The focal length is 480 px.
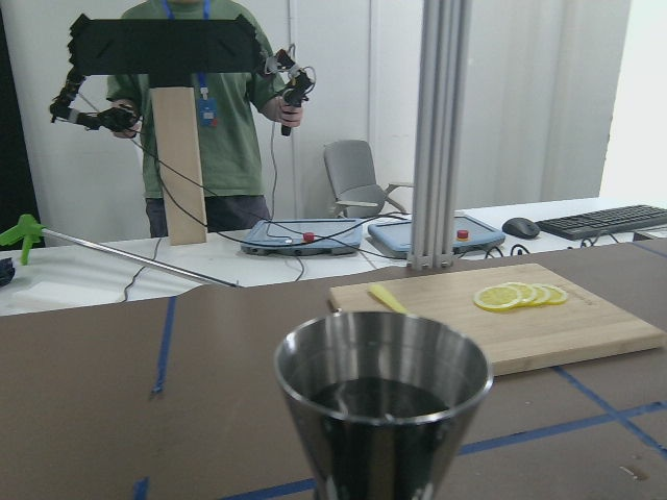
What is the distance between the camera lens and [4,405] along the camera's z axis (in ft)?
1.524

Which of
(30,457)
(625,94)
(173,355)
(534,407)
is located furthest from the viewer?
(625,94)

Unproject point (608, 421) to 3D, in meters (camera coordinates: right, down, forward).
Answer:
(0.239, 0.147, 0.421)

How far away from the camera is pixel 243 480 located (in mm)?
368

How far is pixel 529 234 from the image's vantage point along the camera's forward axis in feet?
4.083

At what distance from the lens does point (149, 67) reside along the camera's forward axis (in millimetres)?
1145

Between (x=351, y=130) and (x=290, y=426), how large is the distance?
2.369 meters

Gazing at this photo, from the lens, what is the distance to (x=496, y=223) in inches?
54.30

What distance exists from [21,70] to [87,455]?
2308 millimetres

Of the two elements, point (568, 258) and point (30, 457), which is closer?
point (30, 457)

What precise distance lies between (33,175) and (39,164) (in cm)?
6.0

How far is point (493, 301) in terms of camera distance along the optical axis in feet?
1.992

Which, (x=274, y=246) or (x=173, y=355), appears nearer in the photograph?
(x=173, y=355)

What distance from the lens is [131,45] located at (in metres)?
1.120

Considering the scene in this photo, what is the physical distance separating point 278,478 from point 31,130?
239.0 cm

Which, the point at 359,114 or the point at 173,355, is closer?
the point at 173,355

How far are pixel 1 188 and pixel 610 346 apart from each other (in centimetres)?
244.9

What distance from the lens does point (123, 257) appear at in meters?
1.039

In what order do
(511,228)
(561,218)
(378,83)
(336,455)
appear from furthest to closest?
(378,83) > (561,218) > (511,228) > (336,455)

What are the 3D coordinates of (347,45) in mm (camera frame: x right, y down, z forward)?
(70, -1074, 2506)

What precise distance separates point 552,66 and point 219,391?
262.8 cm

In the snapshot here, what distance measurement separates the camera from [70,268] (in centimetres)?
112.3

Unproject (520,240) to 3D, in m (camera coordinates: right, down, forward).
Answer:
(0.475, -0.032, 1.235)
